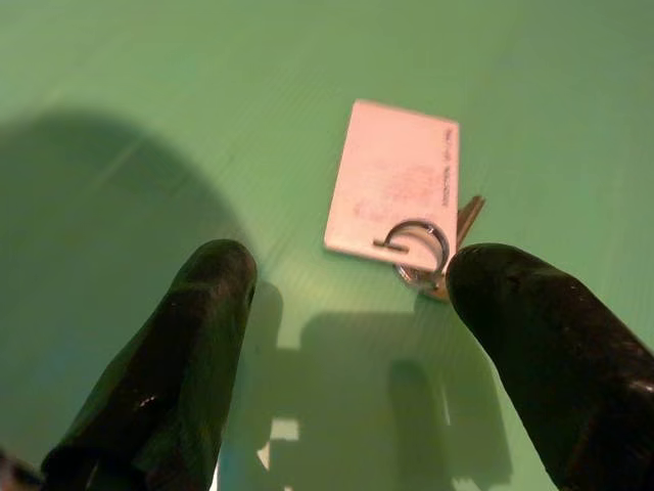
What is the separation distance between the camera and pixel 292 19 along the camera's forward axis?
0.698 ft

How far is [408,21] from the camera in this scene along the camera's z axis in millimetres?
223

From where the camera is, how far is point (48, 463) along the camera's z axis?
0.055 meters

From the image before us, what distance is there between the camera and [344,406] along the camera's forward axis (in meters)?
0.126

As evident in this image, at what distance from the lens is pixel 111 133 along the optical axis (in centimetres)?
16.8

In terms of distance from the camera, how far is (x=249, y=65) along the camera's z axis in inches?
7.65

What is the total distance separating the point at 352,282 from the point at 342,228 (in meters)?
0.021

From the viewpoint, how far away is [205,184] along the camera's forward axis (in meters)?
0.160

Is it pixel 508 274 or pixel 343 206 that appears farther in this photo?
pixel 343 206

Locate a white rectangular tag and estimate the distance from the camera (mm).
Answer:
[398, 190], 165 mm

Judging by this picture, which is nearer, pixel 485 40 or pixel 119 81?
pixel 119 81

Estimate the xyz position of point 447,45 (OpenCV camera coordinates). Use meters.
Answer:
(0.063, -0.103, 0.217)

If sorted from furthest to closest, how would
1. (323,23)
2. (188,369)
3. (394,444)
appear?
(323,23)
(394,444)
(188,369)

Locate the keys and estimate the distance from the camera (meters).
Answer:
[438, 251], 0.151 meters

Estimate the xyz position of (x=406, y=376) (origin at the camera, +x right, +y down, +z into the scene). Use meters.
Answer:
(0.025, 0.043, 0.132)

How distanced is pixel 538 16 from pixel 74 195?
0.260 m

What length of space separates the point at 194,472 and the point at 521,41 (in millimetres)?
253

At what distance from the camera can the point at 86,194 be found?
153mm
